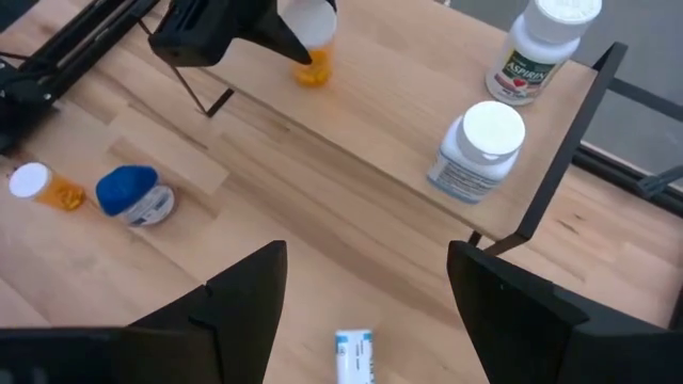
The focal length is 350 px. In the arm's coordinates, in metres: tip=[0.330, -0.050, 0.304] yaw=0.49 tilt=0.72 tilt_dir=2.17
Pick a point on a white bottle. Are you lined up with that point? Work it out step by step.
White bottle: pixel (551, 26)
Spot straight below the gripper: (372, 306)
Offset right in the image: about 0.128 m
Offset up in the image: about 0.171 m
Image right, in the arm's axes = (cos(yaw), sin(yaw)) = (cos(0.49), sin(0.49)) = (0.882, 0.471)
Image up, in the arm's axes = (-sin(yaw), cos(yaw)) = (-0.471, 0.882)
Move = offset right * image right + offset up * image up = 0.128 * (0.882, 0.471) + 0.171 * (-0.471, 0.882) = (0.032, 0.211) m
Target = tip + move = (0.330, -0.050) + (0.032, 0.211) = (0.362, 0.161) m
Distance to move = sqrt(0.032^2 + 0.211^2) = 0.213 m
Lined up (within 0.02 m)? 0.213 >= 0.02, so no
